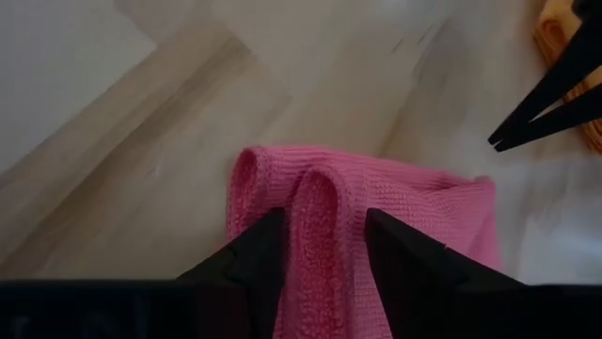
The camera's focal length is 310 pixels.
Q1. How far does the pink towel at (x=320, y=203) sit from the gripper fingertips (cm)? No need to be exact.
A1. 1cm.

